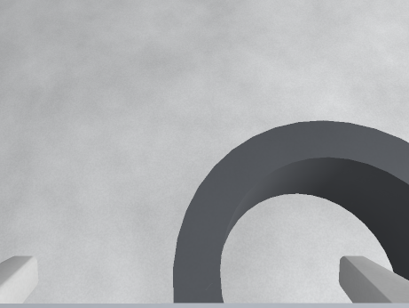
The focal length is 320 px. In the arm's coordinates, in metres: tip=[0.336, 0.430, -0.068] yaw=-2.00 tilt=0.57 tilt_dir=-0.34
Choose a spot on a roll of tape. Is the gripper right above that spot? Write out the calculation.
Roll of tape: at (332, 173)
Going straight down, the gripper lands at: (189, 270)
Gap right in the picture ≈ 0.054 m
Gap up in the picture ≈ 0.035 m
Picture right, in the arm's axes = (cos(yaw), sin(yaw)) = (cos(-2.00), sin(-2.00)) = (-0.416, -0.909)
Picture up, in the arm's axes = (-sin(yaw), cos(yaw)) = (0.909, -0.416)
Move = gap right * picture right + gap up * picture up = 0.054 * (-0.416, -0.909) + 0.035 * (0.909, -0.416) = (0.009, -0.064) m
Goal = tip + move = (0.336, 0.430) + (0.009, -0.064) = (0.345, 0.366) m
Distance to move = sqrt(0.009^2 + (-0.064)^2) = 0.065 m
Lined up (within 0.02 m)? 0.065 >= 0.02, so no
